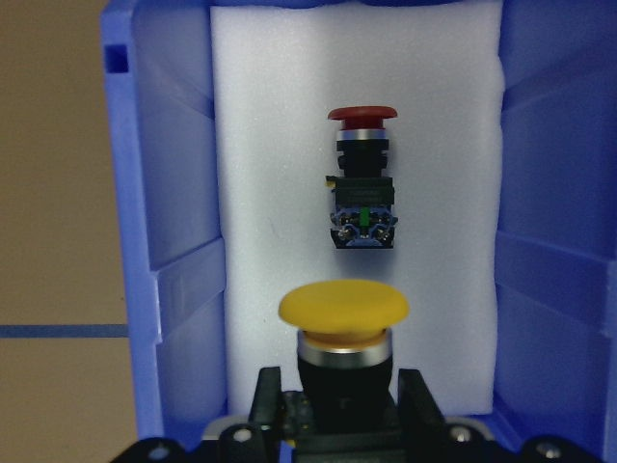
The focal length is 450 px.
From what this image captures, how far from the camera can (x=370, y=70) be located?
0.873ft

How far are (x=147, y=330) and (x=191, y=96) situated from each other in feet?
0.398

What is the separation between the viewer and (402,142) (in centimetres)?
27.0

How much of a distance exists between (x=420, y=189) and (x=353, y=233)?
2.22 inches

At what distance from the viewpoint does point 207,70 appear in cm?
26.0

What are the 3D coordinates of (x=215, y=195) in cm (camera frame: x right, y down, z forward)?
(-5.8, -2.3, 27.1)

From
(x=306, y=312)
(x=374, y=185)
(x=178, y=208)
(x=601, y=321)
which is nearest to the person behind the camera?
(x=306, y=312)

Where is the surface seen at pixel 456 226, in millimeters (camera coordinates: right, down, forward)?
(89, -4, 273)

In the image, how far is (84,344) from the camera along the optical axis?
0.321 m

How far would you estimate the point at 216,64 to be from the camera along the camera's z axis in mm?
267

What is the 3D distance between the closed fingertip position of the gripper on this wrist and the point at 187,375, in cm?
9.1

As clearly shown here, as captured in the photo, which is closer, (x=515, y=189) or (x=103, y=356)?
(x=515, y=189)

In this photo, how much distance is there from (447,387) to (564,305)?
4.30 inches

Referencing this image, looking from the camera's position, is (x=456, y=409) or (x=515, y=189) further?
(x=456, y=409)

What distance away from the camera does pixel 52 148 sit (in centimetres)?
30.6

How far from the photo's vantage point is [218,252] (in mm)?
264

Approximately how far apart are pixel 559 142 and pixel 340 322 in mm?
142

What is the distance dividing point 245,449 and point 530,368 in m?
0.186

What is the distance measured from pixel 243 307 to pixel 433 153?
15.1cm

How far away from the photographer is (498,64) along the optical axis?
0.853ft

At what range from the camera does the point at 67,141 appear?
0.305m

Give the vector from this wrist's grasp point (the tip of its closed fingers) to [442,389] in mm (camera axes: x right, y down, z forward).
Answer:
(70, 41, 122)

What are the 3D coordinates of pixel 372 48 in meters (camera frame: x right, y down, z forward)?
(0.036, -0.109, 0.265)

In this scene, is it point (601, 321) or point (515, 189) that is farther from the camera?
point (515, 189)

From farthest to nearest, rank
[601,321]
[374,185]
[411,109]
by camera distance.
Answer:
[411,109] → [374,185] → [601,321]

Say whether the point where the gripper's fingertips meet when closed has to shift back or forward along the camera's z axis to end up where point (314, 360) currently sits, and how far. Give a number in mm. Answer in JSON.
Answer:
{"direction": "back", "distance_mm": 25}

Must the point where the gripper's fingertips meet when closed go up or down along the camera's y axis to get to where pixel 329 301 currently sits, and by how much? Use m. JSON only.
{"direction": "up", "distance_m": 0.035}
